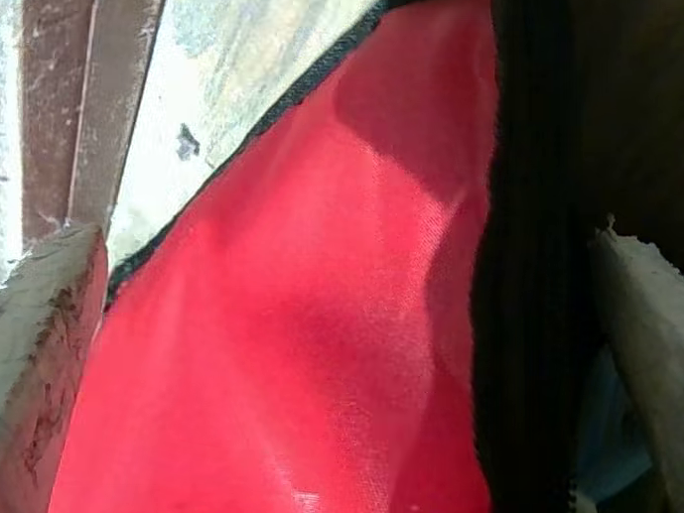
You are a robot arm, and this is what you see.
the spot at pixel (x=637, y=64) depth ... 15.6 cm.
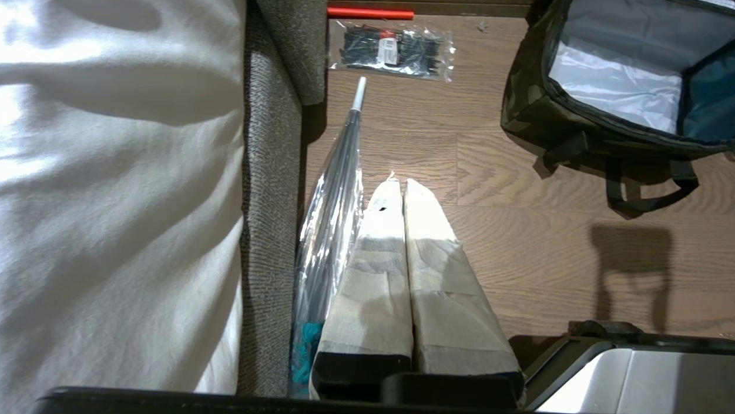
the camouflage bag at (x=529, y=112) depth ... 61.2 cm.
